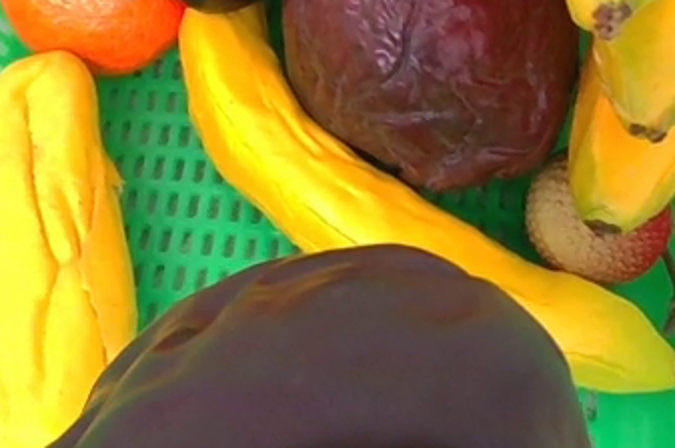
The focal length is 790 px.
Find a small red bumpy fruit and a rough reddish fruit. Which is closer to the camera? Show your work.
Small red bumpy fruit: at (605, 255), depth ≈ 19.2 cm
Rough reddish fruit: at (427, 29), depth ≈ 16.9 cm
Depths: 16.9 < 19.2
Answer: rough reddish fruit
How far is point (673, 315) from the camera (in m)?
0.200
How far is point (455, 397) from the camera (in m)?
0.069
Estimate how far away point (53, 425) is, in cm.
18.3
